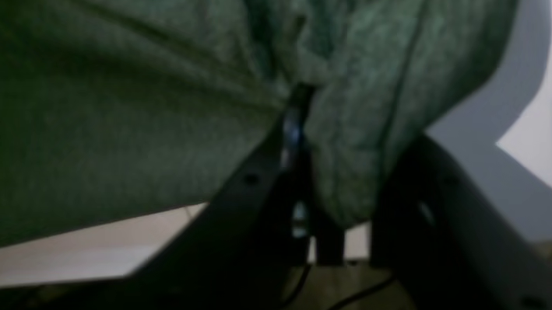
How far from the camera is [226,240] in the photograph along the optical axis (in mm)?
71

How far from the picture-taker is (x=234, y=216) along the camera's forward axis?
0.076m

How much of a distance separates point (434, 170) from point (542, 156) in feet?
0.150

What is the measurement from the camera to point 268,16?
0.423ft

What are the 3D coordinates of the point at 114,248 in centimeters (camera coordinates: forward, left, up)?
(20.0, 6.8, -4.0)

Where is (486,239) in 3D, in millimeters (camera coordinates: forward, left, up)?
(64, -34, -14)

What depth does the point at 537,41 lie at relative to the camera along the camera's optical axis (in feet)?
0.318

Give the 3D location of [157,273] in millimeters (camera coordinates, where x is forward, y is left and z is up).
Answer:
(65, 16, -17)

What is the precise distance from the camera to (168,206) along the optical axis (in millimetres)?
174

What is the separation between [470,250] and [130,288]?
50 millimetres

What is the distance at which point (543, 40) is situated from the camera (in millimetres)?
97

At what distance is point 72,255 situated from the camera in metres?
0.218

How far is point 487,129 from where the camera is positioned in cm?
11.2

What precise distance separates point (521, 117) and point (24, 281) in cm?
26.1

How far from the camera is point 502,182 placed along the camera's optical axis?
114mm
